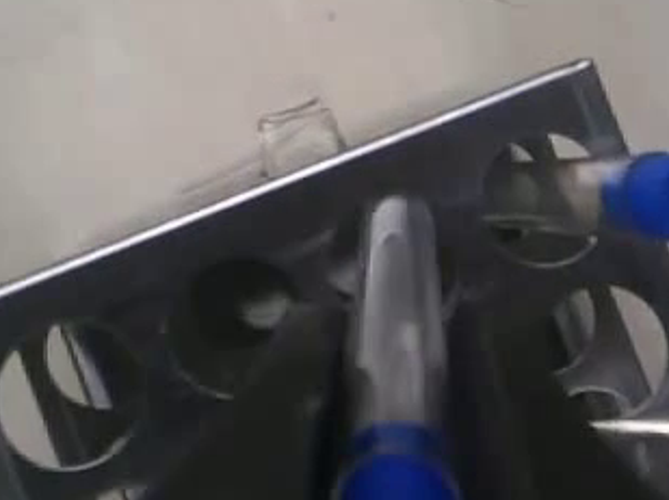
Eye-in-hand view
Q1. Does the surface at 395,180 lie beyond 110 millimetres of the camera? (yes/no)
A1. Yes.

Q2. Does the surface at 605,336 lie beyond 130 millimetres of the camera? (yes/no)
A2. Yes.

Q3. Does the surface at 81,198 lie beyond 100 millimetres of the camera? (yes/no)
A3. Yes.

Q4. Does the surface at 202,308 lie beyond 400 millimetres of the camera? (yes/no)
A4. No.

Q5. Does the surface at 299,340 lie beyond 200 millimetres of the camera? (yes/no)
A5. No.

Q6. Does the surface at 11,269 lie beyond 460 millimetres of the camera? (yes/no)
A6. No.

